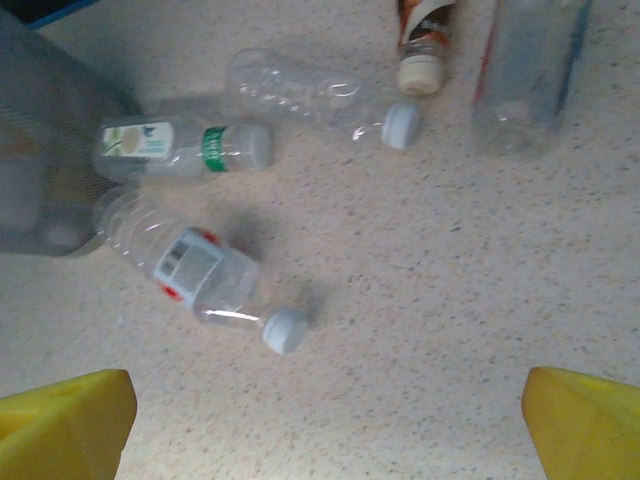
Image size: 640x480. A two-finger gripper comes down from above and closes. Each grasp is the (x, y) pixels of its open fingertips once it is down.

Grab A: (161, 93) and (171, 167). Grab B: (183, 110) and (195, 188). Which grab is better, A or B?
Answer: B

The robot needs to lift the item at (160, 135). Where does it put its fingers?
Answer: [[177, 189], [197, 109]]

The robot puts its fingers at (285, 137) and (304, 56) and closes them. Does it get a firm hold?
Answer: Yes

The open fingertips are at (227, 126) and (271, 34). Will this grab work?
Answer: No

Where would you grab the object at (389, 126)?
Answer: [[298, 139], [326, 66]]

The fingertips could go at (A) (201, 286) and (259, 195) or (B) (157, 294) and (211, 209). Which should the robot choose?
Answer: B

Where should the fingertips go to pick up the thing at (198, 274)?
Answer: [[170, 300], [215, 215]]

